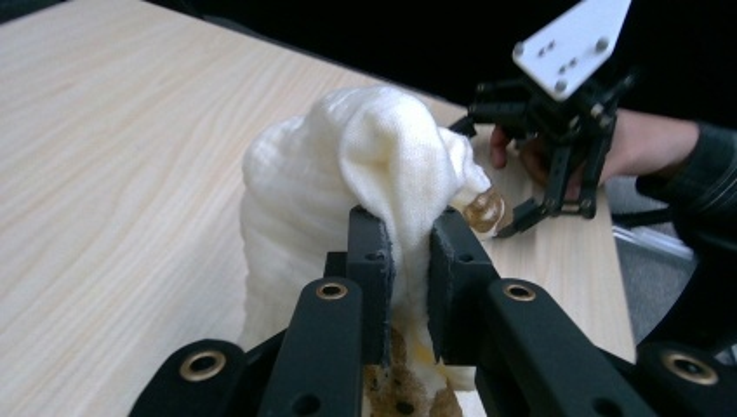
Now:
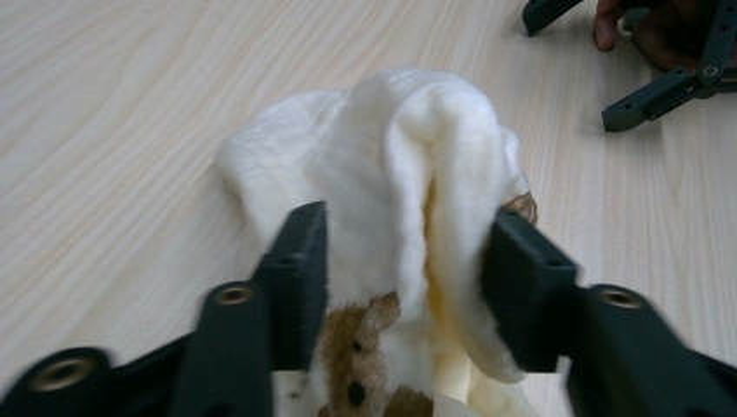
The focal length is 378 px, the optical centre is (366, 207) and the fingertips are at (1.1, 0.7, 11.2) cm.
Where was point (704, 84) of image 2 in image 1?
[549, 210]
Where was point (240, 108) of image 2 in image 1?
[216, 223]
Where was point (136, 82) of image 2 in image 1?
[131, 208]
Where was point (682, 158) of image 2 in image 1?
[549, 257]
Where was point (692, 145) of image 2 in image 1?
[557, 246]
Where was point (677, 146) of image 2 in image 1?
[546, 248]
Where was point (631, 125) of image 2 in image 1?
[509, 234]
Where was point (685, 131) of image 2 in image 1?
[553, 235]
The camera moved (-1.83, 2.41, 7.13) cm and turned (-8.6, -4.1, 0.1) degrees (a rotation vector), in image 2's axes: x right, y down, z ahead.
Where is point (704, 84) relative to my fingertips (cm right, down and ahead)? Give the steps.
In image 1: (549, 210)
Lens distortion: small
With the camera's turn undone = (549, 210) rotated by (8.6, 4.1, -0.1) degrees = (586, 152)
Disparity in x = 586 - 704 = -118 px
Pixels from centre = 586 - 366 = 220 px
Depth = (focal length * move right - pixels from centre * move ahead) / disparity = (378 * (-1.83) - 220 * 7.13) / (-118) = (-691.74 - 1568.6) / (-118) = -2260.34 / (-118) = 19.2 cm
Right of the camera ≈ 17.4 cm
Down from the camera ≈ -6.3 cm
Offset = (right, down, depth) - fingertips = (17.4, -6.3, 19.2) - (1.1, 0.7, 11.2) = (16.3, -7.0, 8.0) cm
Between the fingers? no
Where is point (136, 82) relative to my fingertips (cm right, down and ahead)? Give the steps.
In image 1: (131, 208)
Lens distortion: small
With the camera's turn undone = (131, 208) rotated by (8.6, 4.1, -0.1) degrees = (165, 152)
Disparity in y = 152 - 82 = 70 px
Pixels from centre = 152 - 207 = -55 px
Depth = (focal length * move down - pixels from centre * move ahead) / disparity = (378 * 2.41 - (-55) * 7.13) / 70 = (910.98 - (-392.15)) / 70 = 1303.13 / 70 = 18.6 cm
Right of the camera ≈ -11.5 cm
Down from the camera ≈ -6.2 cm
Offset = (right, down, depth) - fingertips = (-11.5, -6.2, 18.6) - (1.1, 0.7, 11.2) = (-12.6, -6.9, 7.4) cm
Between the fingers? no
